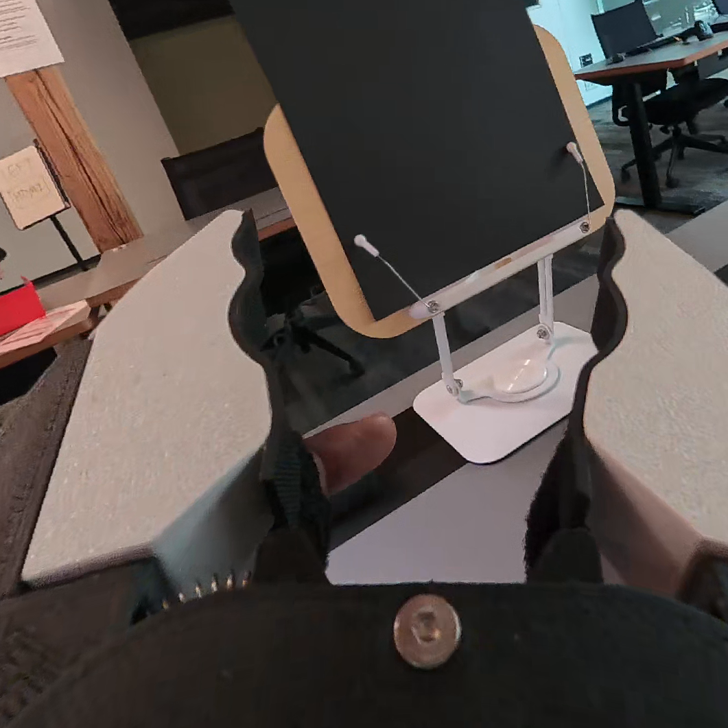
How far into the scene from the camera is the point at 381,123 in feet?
1.567

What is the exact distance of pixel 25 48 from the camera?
2.133m

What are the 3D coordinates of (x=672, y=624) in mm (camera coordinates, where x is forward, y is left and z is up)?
(53, -28, -22)

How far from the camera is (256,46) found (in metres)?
0.445

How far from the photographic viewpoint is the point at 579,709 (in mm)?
50

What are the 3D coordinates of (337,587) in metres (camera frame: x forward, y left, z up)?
(0.059, 0.001, -0.020)

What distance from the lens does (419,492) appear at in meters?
0.552

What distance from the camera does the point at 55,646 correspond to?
0.207ft

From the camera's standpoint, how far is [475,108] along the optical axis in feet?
1.634

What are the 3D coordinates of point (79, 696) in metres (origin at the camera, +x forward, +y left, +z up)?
(0.056, 0.022, -0.025)

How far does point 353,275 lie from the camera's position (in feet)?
1.615

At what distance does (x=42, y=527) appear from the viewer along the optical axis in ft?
0.237
